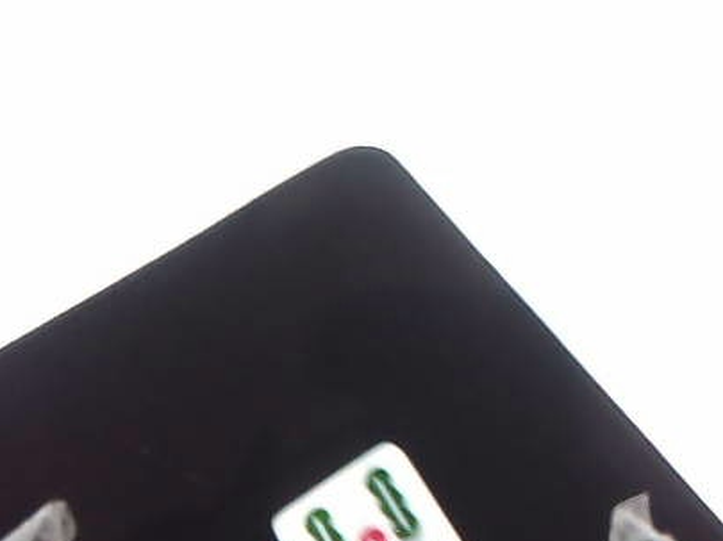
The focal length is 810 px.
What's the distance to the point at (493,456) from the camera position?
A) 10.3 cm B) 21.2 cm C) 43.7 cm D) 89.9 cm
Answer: B)
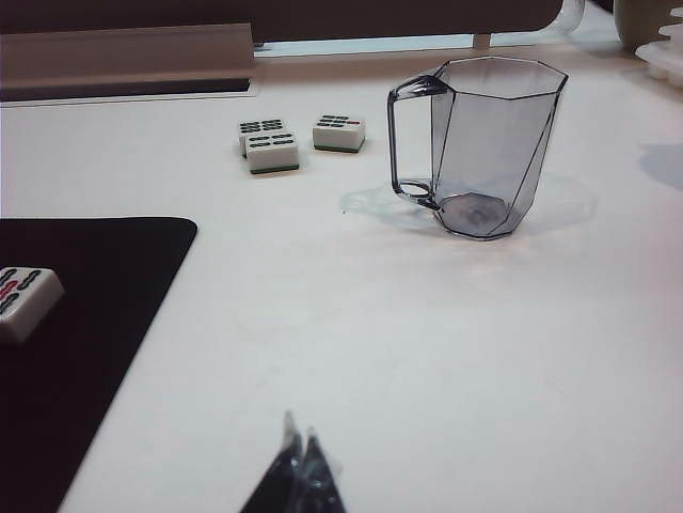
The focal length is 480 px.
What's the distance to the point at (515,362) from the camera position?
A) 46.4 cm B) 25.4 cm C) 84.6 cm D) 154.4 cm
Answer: B)
